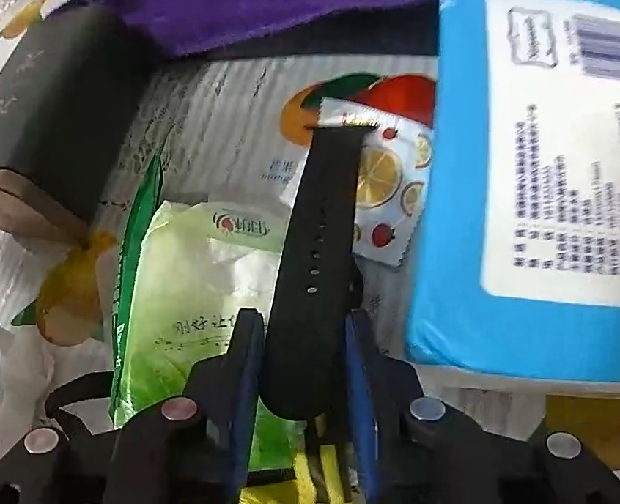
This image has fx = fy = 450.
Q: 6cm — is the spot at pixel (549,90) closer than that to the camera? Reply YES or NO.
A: NO.
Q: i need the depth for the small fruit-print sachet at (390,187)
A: 18.5cm.
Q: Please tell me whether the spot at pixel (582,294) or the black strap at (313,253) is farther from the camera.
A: The black strap at (313,253).
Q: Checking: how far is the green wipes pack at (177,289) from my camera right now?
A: 12.2cm.
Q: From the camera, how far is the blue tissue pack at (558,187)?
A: 11.0cm.
